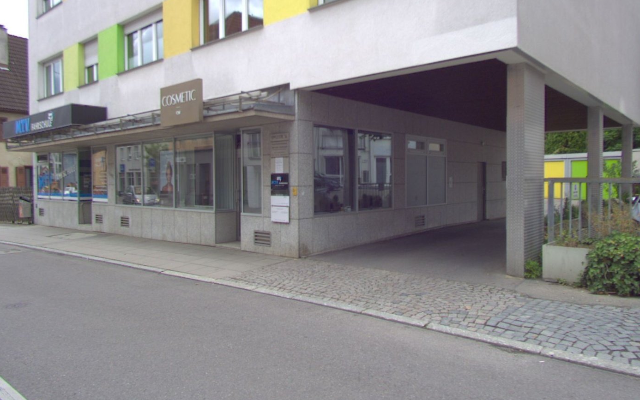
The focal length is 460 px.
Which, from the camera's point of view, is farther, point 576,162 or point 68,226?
point 576,162

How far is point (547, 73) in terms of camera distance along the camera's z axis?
294 inches

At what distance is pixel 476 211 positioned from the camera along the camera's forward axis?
15.0 metres

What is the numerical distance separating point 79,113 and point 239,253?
721cm

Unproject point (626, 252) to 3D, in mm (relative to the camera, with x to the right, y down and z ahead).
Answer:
(3788, 628, 5685)

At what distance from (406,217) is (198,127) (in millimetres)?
5459

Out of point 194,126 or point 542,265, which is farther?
point 194,126

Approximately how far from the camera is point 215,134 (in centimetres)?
1043

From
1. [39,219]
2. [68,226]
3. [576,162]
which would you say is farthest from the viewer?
[576,162]

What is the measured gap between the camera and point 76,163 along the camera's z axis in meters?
19.2

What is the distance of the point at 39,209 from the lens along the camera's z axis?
59.0ft

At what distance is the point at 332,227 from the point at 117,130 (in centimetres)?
588

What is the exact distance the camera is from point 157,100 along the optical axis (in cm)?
1167

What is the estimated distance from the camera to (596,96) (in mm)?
9779

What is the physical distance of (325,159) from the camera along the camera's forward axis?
395 inches

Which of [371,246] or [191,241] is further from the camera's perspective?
[191,241]

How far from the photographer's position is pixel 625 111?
1227 cm

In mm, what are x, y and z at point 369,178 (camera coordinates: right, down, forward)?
(1230, -509, 11325)

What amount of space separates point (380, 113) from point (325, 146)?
165 centimetres

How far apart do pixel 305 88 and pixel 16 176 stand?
24.9 m

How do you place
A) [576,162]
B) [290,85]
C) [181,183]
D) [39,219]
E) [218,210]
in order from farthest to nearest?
[576,162]
[39,219]
[181,183]
[218,210]
[290,85]

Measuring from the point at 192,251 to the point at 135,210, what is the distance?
4129 mm

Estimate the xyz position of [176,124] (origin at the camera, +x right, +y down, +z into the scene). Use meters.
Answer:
(-3.00, -1.55, 9.61)
